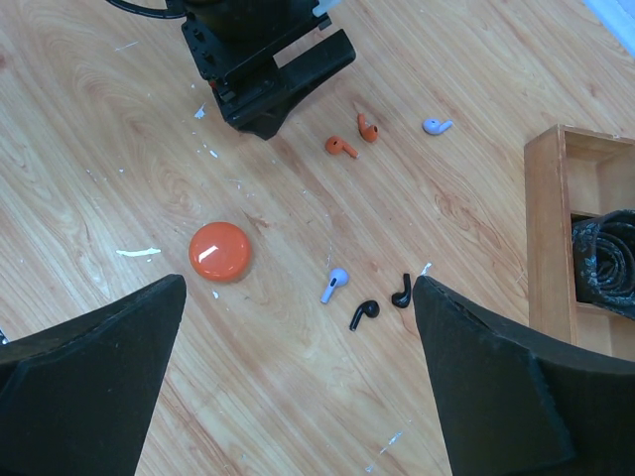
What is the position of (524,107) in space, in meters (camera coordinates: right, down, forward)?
(0.234, -0.143, 0.427)

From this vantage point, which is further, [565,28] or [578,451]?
[565,28]

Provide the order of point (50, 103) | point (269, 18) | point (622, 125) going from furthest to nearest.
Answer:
point (622, 125) > point (50, 103) > point (269, 18)

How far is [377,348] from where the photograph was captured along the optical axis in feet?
1.100

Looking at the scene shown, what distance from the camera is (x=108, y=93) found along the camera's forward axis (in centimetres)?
34.1

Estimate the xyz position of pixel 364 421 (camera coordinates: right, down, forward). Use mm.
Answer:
(42, 155, 319)

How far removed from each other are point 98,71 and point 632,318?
50.7 centimetres

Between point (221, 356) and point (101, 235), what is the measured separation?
0.139 metres

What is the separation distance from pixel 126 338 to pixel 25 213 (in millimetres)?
274

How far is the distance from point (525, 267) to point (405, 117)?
19.2 cm

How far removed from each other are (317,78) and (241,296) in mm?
181

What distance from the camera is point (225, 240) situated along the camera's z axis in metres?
0.312

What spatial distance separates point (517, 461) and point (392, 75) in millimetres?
391

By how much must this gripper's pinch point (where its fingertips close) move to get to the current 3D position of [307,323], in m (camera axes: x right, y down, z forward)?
(0.000, 0.055, 0.179)

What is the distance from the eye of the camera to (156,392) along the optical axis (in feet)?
0.408

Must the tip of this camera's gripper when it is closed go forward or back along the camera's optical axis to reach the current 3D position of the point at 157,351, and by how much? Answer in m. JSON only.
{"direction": "back", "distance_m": 0.023}

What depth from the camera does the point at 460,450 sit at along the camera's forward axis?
0.105m

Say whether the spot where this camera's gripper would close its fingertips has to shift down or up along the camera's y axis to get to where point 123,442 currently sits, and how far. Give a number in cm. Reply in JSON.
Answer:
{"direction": "down", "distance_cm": 3.7}

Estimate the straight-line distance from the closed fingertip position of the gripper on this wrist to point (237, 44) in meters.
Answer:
0.180

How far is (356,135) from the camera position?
0.379 meters

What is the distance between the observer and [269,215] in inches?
13.53

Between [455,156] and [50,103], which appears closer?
[50,103]

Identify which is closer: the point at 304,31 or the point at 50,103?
the point at 304,31

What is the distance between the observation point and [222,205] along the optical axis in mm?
338

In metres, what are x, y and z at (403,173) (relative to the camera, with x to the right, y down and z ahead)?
(0.087, -0.061, 0.379)

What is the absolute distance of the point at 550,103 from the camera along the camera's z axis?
0.436 m

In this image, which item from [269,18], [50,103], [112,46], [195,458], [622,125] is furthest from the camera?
[622,125]
